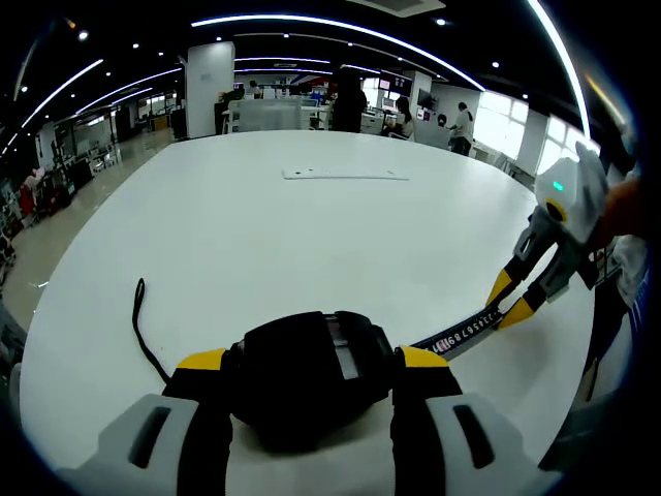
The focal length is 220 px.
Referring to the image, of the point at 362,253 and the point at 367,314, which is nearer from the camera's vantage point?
the point at 367,314

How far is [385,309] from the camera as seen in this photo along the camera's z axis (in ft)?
0.630

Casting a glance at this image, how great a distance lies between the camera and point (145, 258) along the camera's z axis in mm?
203

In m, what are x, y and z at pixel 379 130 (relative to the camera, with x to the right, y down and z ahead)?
(0.884, -1.820, 2.869)

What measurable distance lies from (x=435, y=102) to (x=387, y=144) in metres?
4.027

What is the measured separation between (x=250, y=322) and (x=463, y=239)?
13.05 inches

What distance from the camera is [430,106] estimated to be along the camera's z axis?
3234 millimetres

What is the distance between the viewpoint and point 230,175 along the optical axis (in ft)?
1.322

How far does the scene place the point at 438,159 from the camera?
0.779 m

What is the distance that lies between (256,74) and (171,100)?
2.535 meters

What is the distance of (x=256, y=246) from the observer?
24.1 cm

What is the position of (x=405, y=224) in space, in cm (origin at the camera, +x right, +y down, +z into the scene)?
(12.7, -3.9, 31.2)

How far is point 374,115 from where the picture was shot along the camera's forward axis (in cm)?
288.1

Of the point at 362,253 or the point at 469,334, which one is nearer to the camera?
the point at 469,334

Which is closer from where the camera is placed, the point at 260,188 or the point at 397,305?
the point at 397,305

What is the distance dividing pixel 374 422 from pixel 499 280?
196 millimetres

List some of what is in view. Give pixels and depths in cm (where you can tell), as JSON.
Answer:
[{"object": "black case", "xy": [311, 385], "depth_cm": 7.0}, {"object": "thin black strap", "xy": [135, 313]}]

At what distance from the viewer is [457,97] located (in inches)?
162.63
